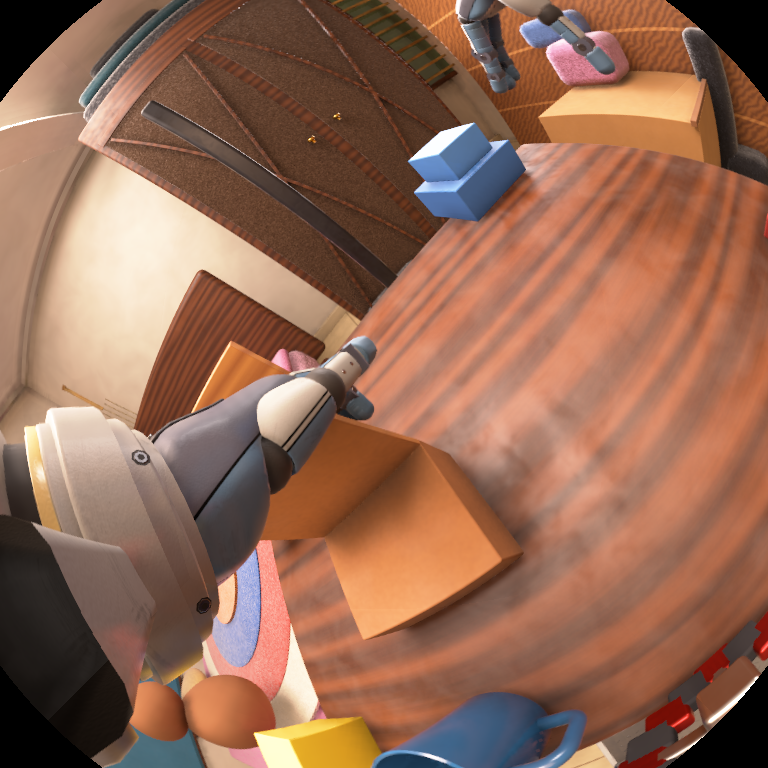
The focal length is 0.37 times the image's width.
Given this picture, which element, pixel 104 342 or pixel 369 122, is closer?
pixel 369 122

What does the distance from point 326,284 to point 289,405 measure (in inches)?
52.47

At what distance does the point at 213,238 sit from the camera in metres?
1.64

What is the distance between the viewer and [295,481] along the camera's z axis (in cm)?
15.9

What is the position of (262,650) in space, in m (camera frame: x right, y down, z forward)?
(-0.399, 0.875, 0.590)

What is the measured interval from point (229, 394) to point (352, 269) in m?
1.08

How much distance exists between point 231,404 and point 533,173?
18.91 inches

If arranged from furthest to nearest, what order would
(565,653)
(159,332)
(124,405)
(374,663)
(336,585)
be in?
(124,405)
(159,332)
(336,585)
(374,663)
(565,653)

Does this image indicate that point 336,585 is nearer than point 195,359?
Yes

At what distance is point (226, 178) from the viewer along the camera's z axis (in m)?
0.85

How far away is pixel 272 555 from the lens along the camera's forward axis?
75.6cm

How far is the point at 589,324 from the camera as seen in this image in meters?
0.19

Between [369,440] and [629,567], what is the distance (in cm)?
19.3

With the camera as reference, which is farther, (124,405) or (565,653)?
(124,405)

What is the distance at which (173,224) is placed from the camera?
144.2cm

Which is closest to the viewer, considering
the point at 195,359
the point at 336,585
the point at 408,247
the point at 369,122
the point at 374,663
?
the point at 374,663

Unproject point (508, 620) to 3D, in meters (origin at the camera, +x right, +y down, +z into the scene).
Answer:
(0.089, 0.168, 0.141)

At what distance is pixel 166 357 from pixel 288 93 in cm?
157.8

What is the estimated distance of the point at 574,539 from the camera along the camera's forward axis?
142 millimetres

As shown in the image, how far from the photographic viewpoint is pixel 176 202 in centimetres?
136.4

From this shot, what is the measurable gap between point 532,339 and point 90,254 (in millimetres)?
2720

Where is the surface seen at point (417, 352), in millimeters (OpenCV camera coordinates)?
(39, -36, 328)

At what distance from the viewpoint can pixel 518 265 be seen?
27.1 cm
